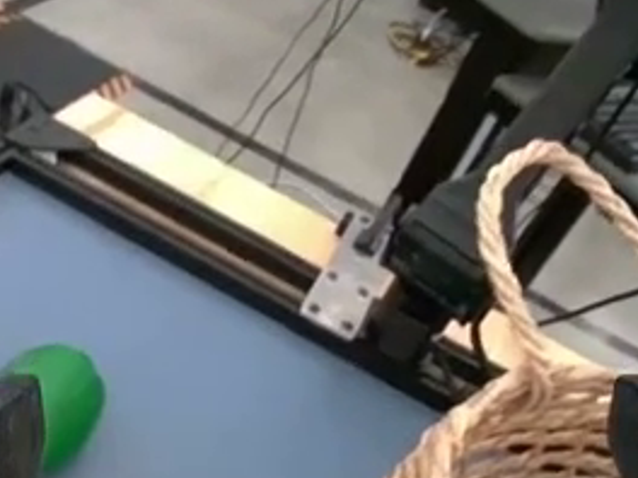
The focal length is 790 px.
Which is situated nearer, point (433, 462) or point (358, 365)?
point (433, 462)

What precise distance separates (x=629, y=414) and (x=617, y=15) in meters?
0.55

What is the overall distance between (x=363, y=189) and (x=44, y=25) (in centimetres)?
121.2

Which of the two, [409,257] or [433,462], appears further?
[409,257]

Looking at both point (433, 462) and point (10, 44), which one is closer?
point (433, 462)

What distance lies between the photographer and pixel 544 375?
38.1 centimetres

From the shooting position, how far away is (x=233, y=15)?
10.725 feet

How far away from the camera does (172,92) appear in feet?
8.48

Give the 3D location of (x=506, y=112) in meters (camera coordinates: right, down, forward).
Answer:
(0.263, -0.179, 1.152)

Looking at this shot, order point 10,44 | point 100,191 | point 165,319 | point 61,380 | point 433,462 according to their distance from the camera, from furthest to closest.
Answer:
point 10,44, point 100,191, point 165,319, point 61,380, point 433,462

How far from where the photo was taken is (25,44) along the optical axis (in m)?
2.47

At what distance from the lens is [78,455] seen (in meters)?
0.47

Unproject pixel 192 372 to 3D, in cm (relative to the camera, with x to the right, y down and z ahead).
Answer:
(-9.4, 9.9, 56.8)

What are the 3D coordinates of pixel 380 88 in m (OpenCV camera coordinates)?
(0.241, -0.611, 3.258)

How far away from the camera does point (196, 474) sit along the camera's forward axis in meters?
0.50

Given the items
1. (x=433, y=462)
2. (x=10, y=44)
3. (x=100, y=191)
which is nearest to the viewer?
(x=433, y=462)

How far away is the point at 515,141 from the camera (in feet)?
1.97

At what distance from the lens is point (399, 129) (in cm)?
303.0

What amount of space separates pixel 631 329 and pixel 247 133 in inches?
54.33

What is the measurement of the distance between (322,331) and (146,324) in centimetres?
14.5

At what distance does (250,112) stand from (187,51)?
391 mm

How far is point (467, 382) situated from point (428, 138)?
72.1cm

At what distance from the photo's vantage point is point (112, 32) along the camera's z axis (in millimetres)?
2760
